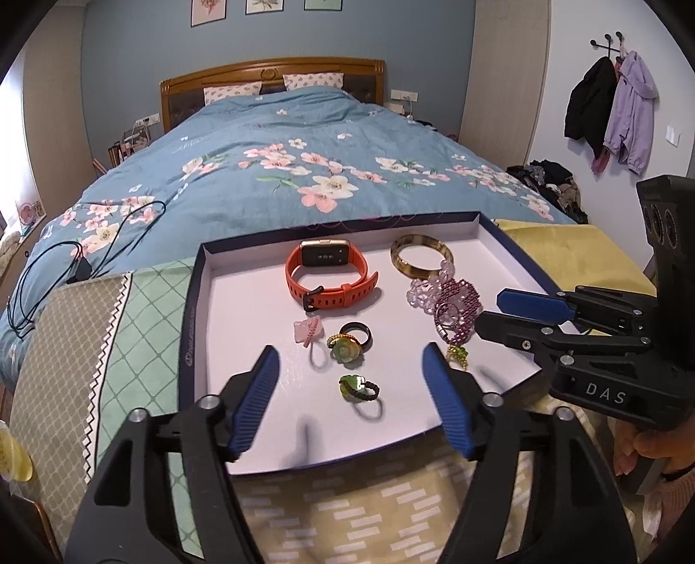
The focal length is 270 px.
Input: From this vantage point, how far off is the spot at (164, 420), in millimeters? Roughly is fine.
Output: 64
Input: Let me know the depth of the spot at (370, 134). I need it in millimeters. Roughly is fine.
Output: 1018
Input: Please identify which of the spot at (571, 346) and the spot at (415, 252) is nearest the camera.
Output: spot at (571, 346)
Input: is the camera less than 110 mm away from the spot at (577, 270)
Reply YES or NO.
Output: NO
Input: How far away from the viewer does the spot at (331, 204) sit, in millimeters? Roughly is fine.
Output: 449
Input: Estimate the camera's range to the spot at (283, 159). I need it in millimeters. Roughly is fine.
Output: 598
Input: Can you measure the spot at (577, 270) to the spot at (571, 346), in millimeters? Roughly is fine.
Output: 277
